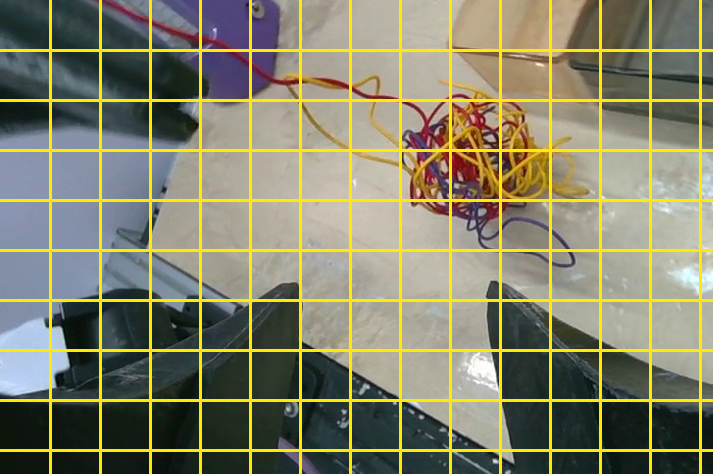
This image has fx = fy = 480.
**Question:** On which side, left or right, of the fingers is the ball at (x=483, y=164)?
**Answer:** Relative to the gripper, the ball at (x=483, y=164) is on the right.

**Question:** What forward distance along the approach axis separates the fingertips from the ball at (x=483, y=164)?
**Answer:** The forward offset of the ball at (x=483, y=164) from the gripper's fingertips along the gripper's axis is 4.7 inches.

